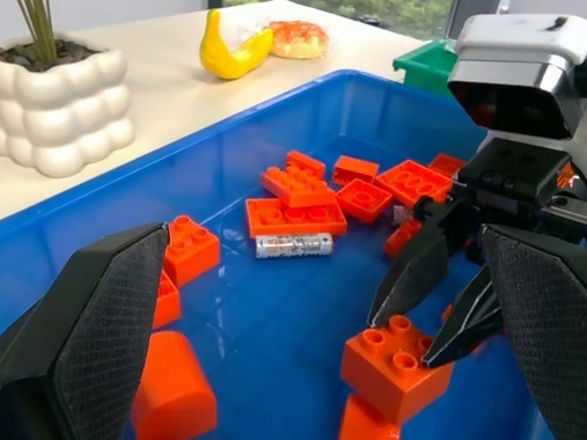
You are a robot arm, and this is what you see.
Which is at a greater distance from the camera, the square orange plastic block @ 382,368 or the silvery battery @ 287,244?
the silvery battery
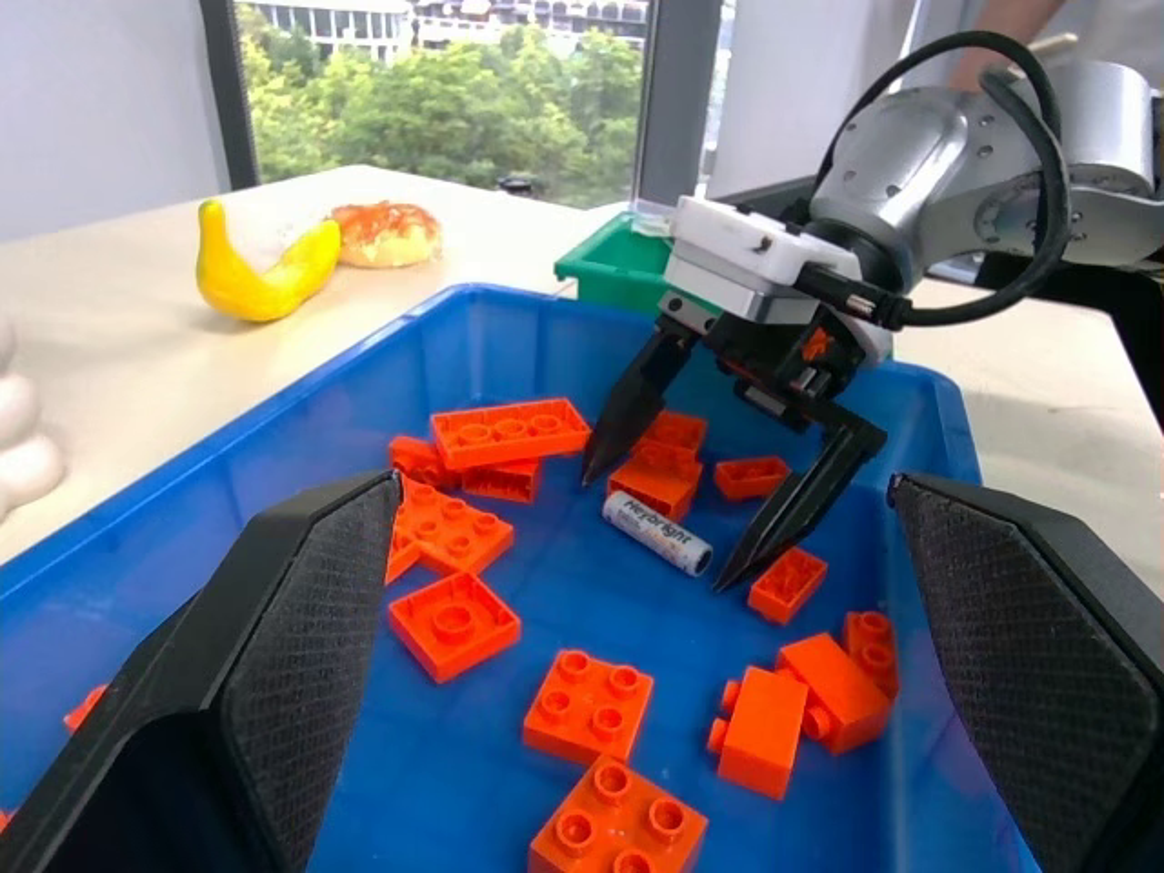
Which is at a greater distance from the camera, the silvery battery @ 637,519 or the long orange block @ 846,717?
the silvery battery
